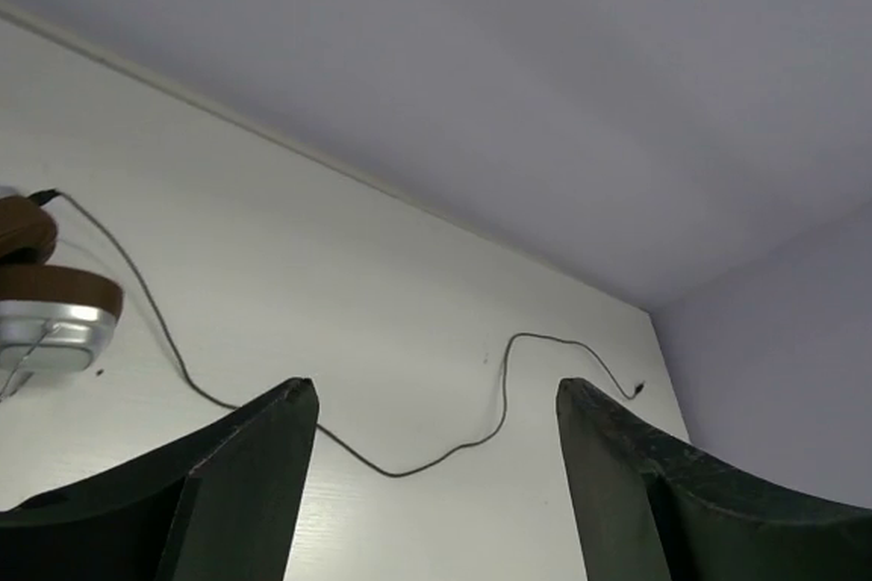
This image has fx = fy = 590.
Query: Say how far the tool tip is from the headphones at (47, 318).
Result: 281 mm.
